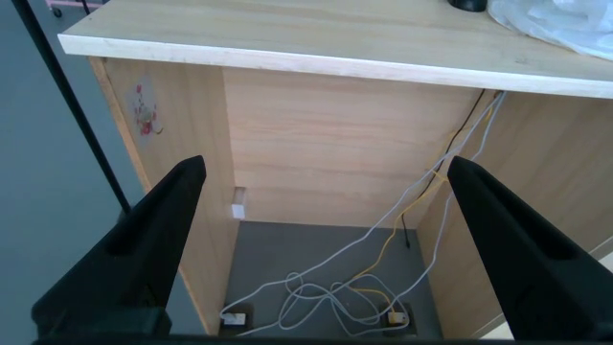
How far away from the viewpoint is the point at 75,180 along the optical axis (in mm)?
1430

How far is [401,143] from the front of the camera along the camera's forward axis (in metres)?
1.05

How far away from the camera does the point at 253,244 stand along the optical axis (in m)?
1.27

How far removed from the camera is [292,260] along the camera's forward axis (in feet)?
4.09

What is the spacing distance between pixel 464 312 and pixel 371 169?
536 mm

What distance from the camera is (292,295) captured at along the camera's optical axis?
1.17 m

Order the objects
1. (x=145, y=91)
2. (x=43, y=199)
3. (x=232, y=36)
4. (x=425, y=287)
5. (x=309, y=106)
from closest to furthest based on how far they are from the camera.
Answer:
(x=232, y=36), (x=145, y=91), (x=309, y=106), (x=425, y=287), (x=43, y=199)

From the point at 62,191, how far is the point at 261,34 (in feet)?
4.79

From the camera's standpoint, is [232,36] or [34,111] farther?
[34,111]

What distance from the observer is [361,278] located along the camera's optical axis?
122.6cm

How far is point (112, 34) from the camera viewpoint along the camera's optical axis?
325 millimetres

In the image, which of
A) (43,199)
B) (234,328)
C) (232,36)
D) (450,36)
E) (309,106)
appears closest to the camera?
(232,36)

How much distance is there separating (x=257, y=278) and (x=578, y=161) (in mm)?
991

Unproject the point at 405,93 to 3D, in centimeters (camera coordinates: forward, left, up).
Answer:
(92.0, -28.1, 25.3)

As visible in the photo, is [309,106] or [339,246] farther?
[339,246]

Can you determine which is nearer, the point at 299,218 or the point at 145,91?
the point at 145,91

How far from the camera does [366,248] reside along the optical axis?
1.30 m

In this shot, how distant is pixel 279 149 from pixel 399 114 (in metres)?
0.39

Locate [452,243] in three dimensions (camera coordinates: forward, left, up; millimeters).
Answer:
(1096, -491, -207)

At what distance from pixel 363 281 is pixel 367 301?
0.07m

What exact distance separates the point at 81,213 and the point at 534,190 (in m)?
1.58

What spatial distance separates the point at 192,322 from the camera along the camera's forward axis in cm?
102.3

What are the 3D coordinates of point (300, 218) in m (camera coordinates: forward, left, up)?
(1.331, 0.027, -0.151)
